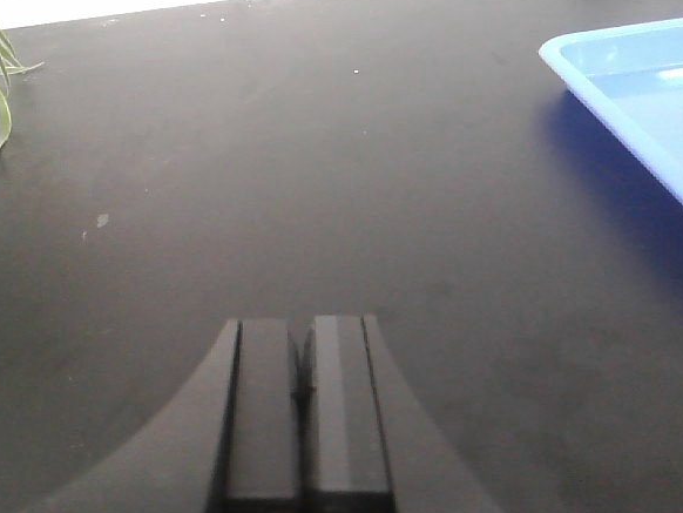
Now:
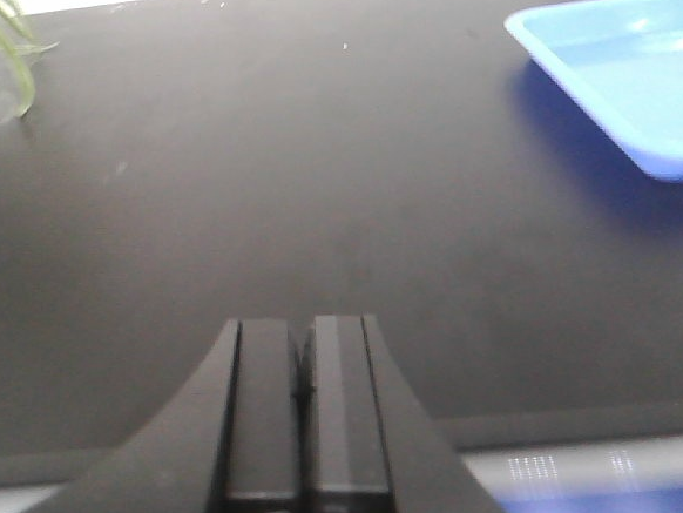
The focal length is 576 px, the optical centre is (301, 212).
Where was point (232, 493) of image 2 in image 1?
on the gripper
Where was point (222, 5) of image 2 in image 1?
[222, 19]
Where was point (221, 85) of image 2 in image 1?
[220, 115]
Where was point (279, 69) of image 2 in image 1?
[285, 98]
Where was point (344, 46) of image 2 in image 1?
[355, 71]
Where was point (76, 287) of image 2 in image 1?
[46, 381]
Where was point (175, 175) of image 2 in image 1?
[167, 230]
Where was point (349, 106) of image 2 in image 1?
[364, 145]
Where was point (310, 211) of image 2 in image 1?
[323, 283]
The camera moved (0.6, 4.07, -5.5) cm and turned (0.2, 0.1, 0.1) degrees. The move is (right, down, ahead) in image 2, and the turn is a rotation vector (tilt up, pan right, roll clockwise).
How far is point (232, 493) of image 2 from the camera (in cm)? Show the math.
Same point in image 1: it moves with the camera, so can't triangulate
Depth by eye ~ 7.4 cm
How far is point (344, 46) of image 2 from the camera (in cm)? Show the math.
Same point in image 1: (355, 71)
Lens distortion: small
Corrected for the turn = (355, 71) rotated by (-0.2, -0.1, -0.1) degrees = (354, 73)
Disparity in y = 73 - 46 = 27 px
Pixels from centre = 73 - 212 = -139 px
Depth = (focal length * move down - pixels from centre * move ahead) / disparity = (576 * 4.07 - (-139) * (-5.5)) / 27 = (2344.32 - 764.5) / 27 = 1579.82 / 27 = 58.5 cm
